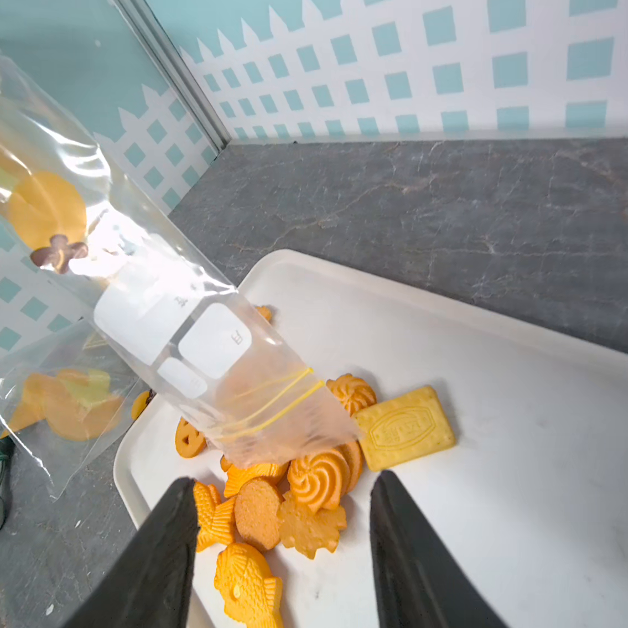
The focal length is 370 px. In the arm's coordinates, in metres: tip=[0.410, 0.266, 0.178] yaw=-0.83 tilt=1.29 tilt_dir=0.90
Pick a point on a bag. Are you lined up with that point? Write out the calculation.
Bag: pixel (124, 295)
Going straight down, the gripper lands at: (427, 604)
Error right in the image ≈ -0.051 m
Error up in the image ≈ 0.067 m
Image right, in the arm's axes = (cos(yaw), sin(yaw)) = (cos(-0.83), sin(-0.83)) = (0.675, -0.738)
Image up, in the arm's axes = (-sin(yaw), cos(yaw)) = (0.738, 0.675)
Move = error right × image right + error up × image up = -0.051 × (0.675, -0.738) + 0.067 × (0.738, 0.675) = (0.015, 0.083) m
Goal = tip + move = (0.410, 0.266) + (0.015, 0.083) = (0.425, 0.349) m
Length of the move = √(0.015² + 0.083²) = 0.084 m
Lined up (within 0.02 m)? 0.084 ≥ 0.02, so no
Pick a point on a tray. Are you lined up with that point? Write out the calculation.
Tray: pixel (560, 489)
Going straight down, the gripper lands at: (427, 604)
Error right in the image ≈ 0.081 m
Error up in the image ≈ 0.041 m
Image right, in the arm's axes = (cos(yaw), sin(yaw)) = (cos(-0.83), sin(-0.83)) = (0.675, -0.738)
Image up, in the arm's axes = (-sin(yaw), cos(yaw)) = (0.738, 0.675)
Move = error right × image right + error up × image up = 0.081 × (0.675, -0.738) + 0.041 × (0.738, 0.675) = (0.085, -0.032) m
Goal = tip + move = (0.410, 0.266) + (0.085, -0.032) = (0.495, 0.234) m
Length of the move = √(0.085² + (-0.032)²) = 0.091 m
Lined up (within 0.02 m)? 0.091 ≥ 0.02, so no
